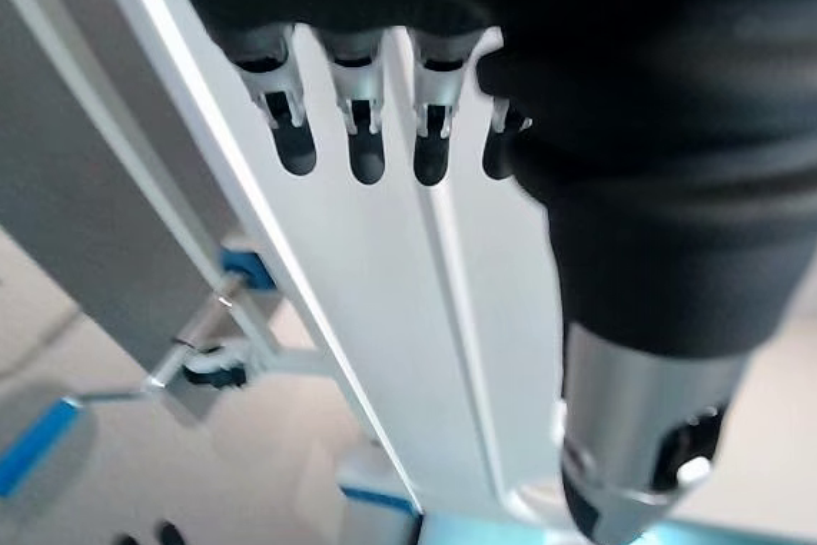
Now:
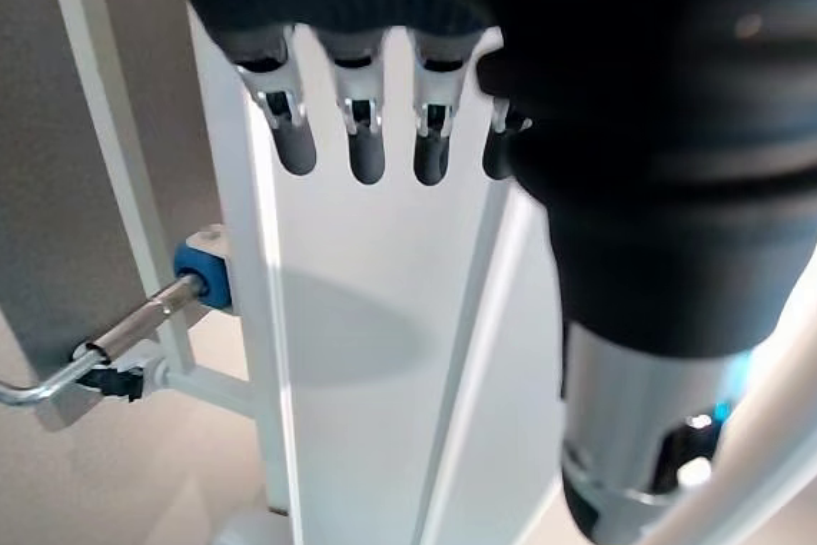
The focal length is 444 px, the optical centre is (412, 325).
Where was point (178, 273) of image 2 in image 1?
[225, 269]
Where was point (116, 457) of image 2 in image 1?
[249, 437]
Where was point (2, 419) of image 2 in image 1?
[154, 428]
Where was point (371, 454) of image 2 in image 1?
[416, 371]
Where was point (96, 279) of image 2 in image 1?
[181, 300]
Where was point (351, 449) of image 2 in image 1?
[400, 373]
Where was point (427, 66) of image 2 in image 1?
on the gripper
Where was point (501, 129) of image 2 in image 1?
on the gripper
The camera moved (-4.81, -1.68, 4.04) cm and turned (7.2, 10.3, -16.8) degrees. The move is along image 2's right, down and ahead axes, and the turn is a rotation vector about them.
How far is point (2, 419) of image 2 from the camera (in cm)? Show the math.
In image 1: (154, 428)
Lens distortion: small
Corrected for the turn = (154, 428) rotated by (-7.2, -10.3, 16.8) degrees = (-8, 400)
Parallax in y = 400 - 419 = -19 px
Pixels from centre = 400 - 325 = 75 px
Depth = (focal length × move down - pixels from centre × move ahead) / parallax = (444 × (-1.68) - 75 × 4.04) / (-19) = (-745.92 - 303) / (-19) = -1048.92 / (-19) = 55.2 cm
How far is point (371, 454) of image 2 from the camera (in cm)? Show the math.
In image 1: (416, 371)
Lens distortion: small
Corrected for the turn = (416, 371) rotated by (-7.2, -10.3, 16.8) degrees = (313, 416)
Parallax in x = 313 - 371 = -58 px
Pixels from centre = 313 - 412 = -99 px
Depth = (focal length × move right - pixels from centre × move ahead) / parallax = (444 × (-4.81) - (-99) × 4.04) / (-58) = (-2135.64 - (-399.96)) / (-58) = -1735.68 / (-58) = 29.9 cm
